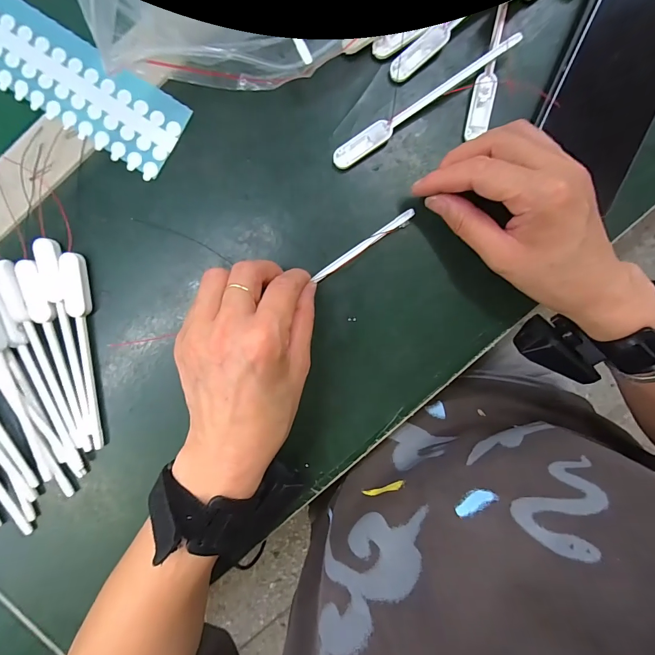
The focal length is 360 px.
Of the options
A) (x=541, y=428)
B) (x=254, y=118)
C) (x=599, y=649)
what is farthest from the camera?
(x=541, y=428)

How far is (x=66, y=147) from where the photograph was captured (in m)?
0.255

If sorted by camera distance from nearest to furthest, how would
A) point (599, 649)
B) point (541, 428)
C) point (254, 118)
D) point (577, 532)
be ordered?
point (599, 649), point (577, 532), point (254, 118), point (541, 428)

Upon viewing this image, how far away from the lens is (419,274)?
0.266 meters

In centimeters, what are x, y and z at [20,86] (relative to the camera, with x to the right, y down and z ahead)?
(-21.7, -17.0, 25.2)

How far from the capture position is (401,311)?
27.0 centimetres

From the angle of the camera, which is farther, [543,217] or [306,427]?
[306,427]

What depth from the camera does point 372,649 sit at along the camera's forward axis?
191 millimetres

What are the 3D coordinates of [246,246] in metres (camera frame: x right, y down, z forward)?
(-0.060, -0.060, 0.264)

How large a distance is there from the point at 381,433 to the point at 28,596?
30.7cm

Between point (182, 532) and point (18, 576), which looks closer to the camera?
point (182, 532)

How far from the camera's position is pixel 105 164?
0.843 feet

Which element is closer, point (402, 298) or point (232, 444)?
point (232, 444)

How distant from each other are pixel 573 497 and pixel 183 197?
32.0 centimetres

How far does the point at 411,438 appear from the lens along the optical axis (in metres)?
0.335

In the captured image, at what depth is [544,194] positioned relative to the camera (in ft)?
0.639

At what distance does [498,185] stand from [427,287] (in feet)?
0.277

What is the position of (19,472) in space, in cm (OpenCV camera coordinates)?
(-23.3, 10.9, 26.9)

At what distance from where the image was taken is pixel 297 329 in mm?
234

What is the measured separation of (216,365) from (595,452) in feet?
0.834

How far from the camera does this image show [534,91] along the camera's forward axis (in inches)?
10.00

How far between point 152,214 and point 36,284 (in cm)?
9.4

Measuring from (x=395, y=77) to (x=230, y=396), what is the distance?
24.4 centimetres
